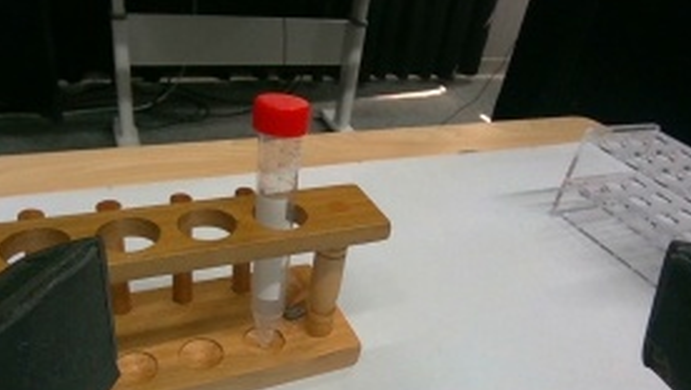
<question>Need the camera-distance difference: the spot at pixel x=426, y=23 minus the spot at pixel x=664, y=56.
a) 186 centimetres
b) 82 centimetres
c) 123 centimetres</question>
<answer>c</answer>
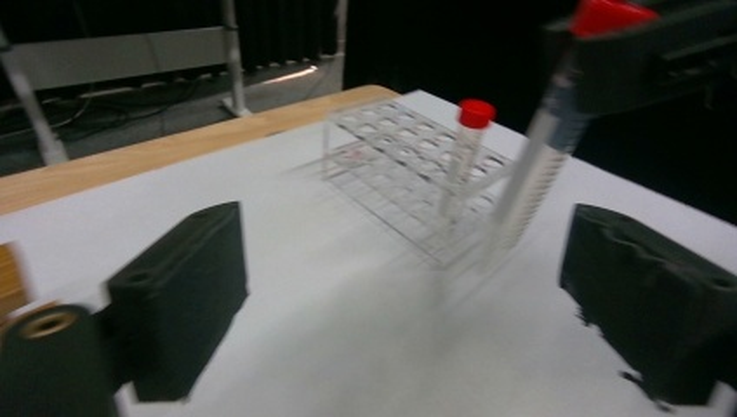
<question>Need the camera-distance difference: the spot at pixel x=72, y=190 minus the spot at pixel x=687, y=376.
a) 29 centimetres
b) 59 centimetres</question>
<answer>a</answer>
